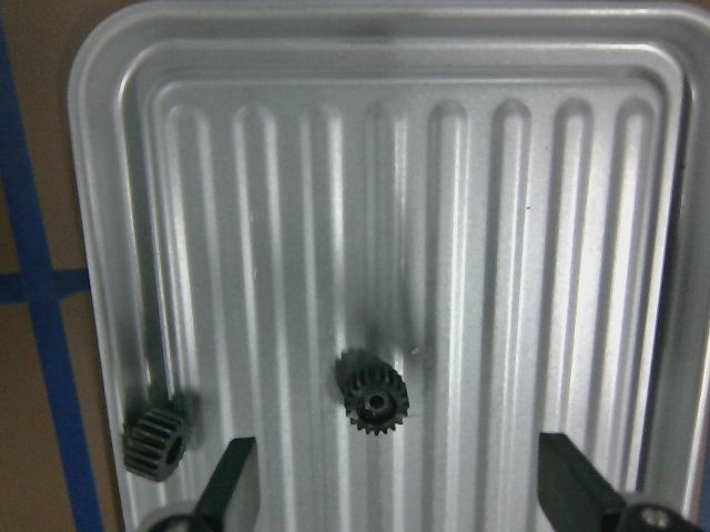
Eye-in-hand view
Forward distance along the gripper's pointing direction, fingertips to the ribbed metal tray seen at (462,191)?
The gripper's remaining advance to be level with the ribbed metal tray seen at (462,191) is 18 millimeters.
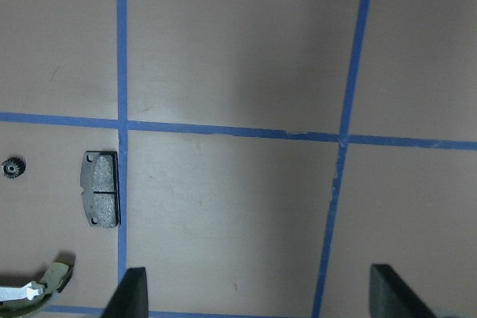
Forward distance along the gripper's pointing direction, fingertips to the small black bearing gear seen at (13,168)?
The gripper's remaining advance to be level with the small black bearing gear seen at (13,168) is 239 millimeters.
